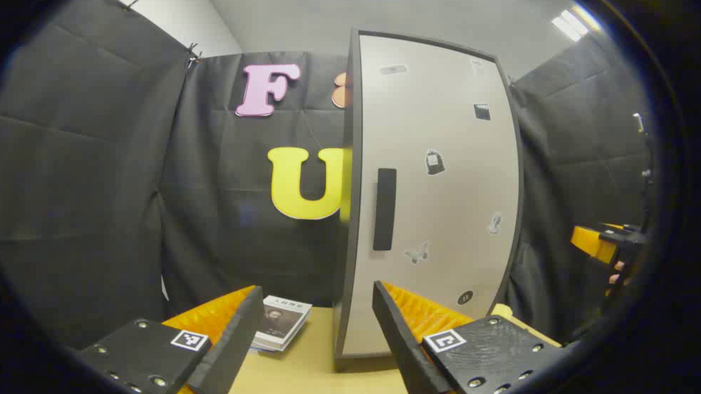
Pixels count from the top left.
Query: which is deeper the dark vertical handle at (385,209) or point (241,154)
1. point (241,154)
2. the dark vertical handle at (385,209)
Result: 1
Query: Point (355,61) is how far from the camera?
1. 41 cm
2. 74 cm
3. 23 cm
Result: 1
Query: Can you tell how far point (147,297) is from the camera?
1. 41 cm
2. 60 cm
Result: 2
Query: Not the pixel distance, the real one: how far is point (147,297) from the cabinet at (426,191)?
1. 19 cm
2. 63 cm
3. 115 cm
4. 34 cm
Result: 3
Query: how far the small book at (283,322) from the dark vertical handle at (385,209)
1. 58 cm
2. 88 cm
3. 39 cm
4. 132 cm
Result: 1
